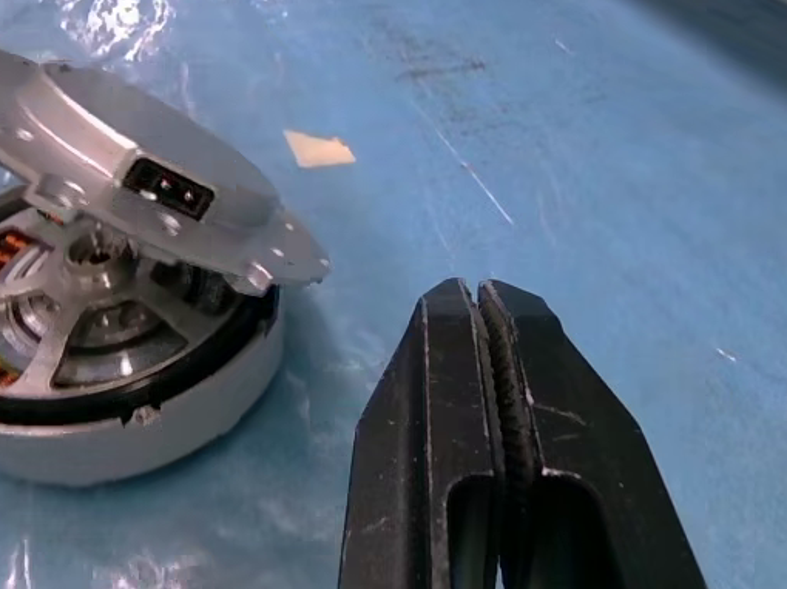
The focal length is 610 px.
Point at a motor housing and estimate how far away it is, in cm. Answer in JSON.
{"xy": [94, 387], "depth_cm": 13.7}
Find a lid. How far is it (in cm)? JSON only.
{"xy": [116, 179], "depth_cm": 11.3}
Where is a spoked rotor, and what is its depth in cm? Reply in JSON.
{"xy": [101, 326], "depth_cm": 14.8}
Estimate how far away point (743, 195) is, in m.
0.288
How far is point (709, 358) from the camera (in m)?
0.214
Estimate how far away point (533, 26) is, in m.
0.393
